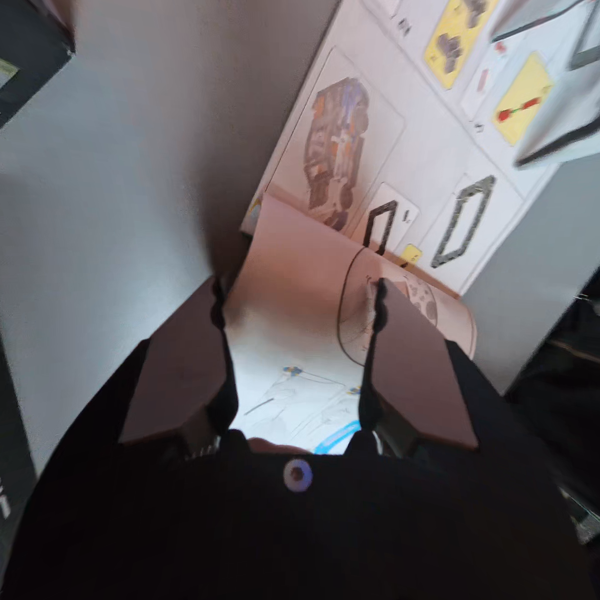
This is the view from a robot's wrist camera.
Estimate how far from the lens the spot at pixel (163, 391) is.
70mm
how much behind the spot at pixel (18, 111) is the spot at pixel (515, 256)
129mm
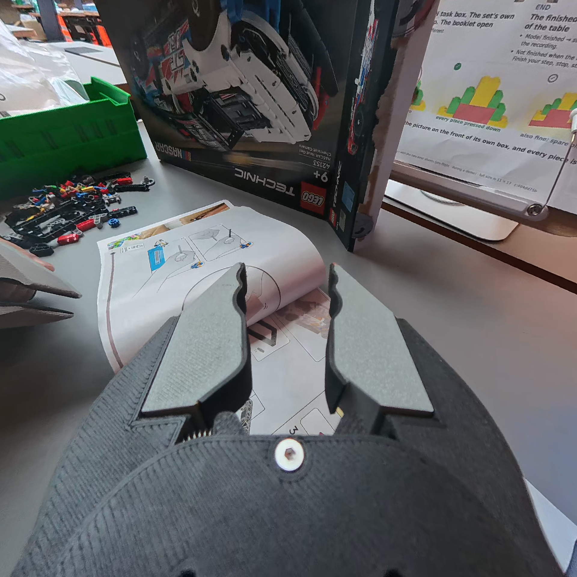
Estimate how far from the lens the spot at pixel (104, 168) is.
459mm
how much behind the spot at pixel (275, 277) is the spot at pixel (409, 219)
141mm
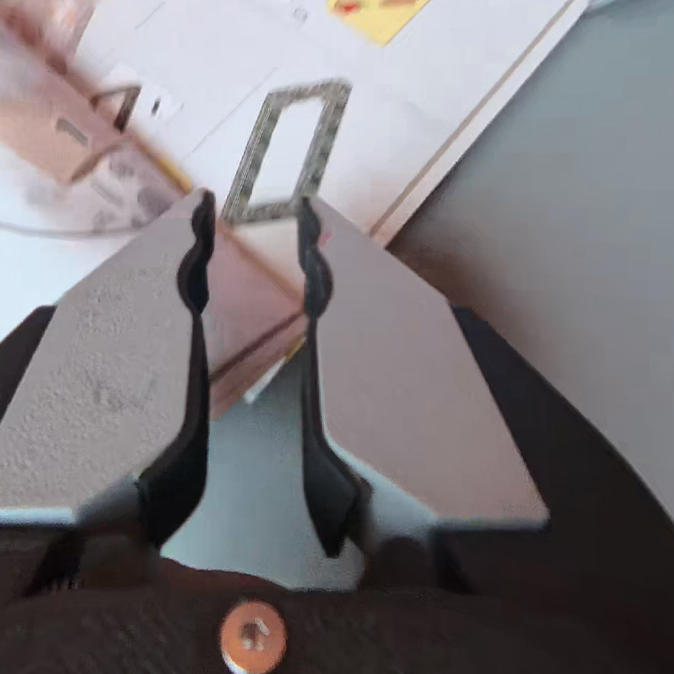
Estimate how far from the lens the spot at pixel (433, 168) is.
206mm
how much behind the spot at pixel (428, 481) is the spot at pixel (45, 129)
75mm
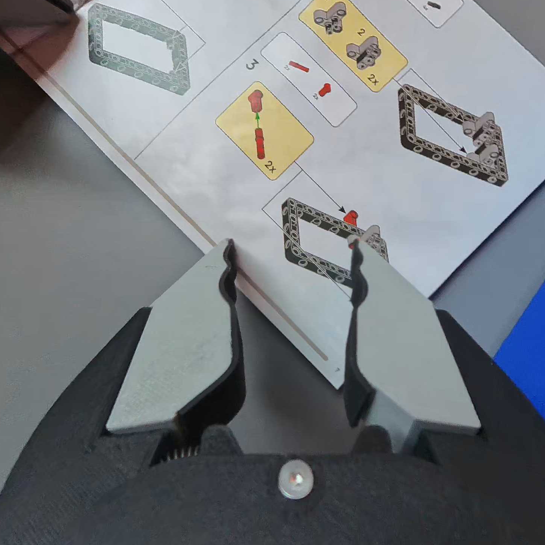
Estimate how far from the lens the spot at pixel (488, 396) is.
64mm
how much behind the spot at pixel (544, 362) is the spot at pixel (8, 246)
55mm
